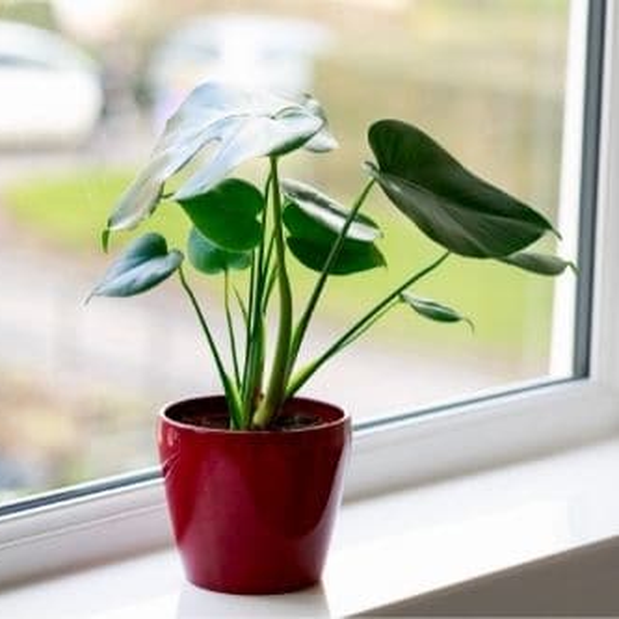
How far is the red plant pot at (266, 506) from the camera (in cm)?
186.8
